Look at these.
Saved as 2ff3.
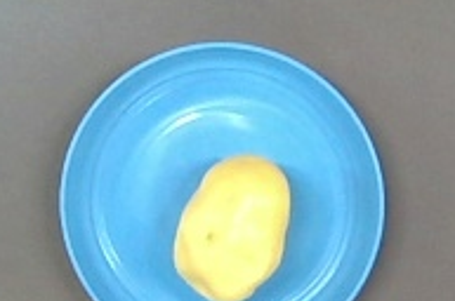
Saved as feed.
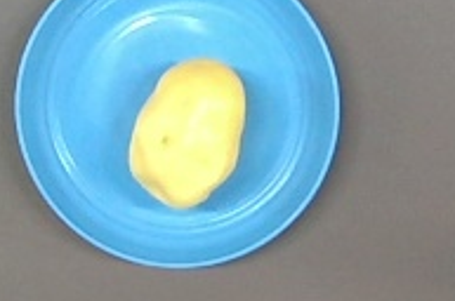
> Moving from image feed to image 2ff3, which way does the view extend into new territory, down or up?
up
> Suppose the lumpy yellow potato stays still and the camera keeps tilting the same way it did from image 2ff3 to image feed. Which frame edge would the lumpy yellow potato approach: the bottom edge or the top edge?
the top edge
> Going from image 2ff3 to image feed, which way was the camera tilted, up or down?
down
